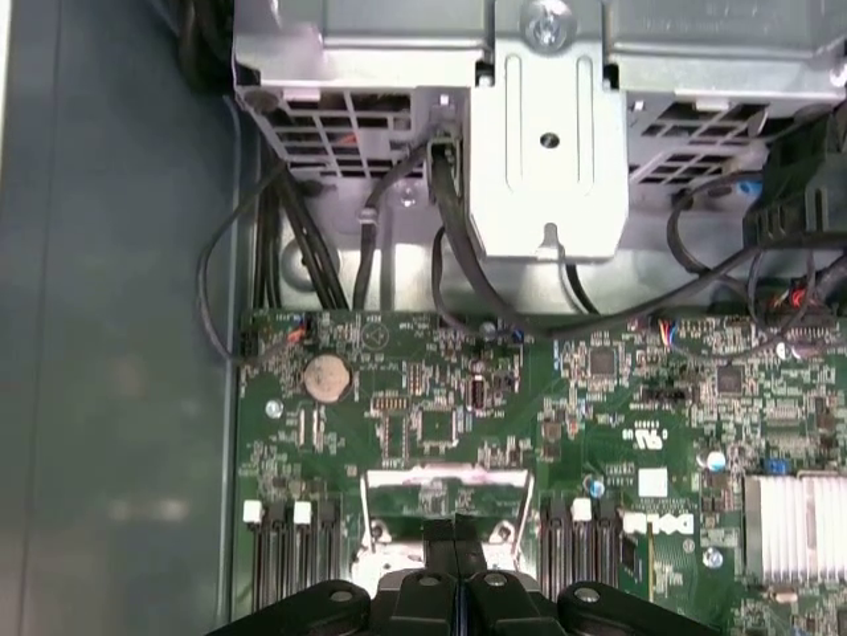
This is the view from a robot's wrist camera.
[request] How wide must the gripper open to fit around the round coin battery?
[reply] 2.0 cm.
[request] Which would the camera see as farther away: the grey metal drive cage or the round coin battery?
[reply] The round coin battery.
